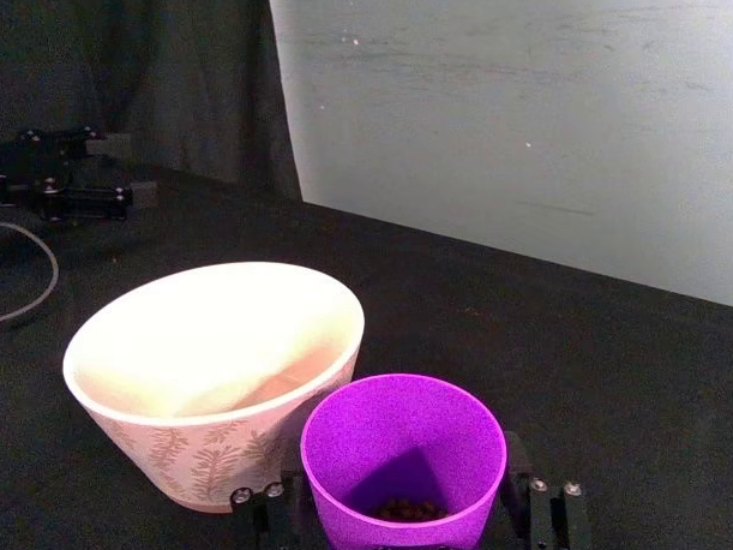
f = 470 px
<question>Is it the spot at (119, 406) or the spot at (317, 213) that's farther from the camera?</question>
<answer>the spot at (317, 213)</answer>
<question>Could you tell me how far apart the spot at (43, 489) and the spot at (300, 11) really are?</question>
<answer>roughly 33.4 inches</answer>
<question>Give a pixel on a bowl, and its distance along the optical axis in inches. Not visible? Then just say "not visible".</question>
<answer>(204, 456), 6.9 inches</answer>
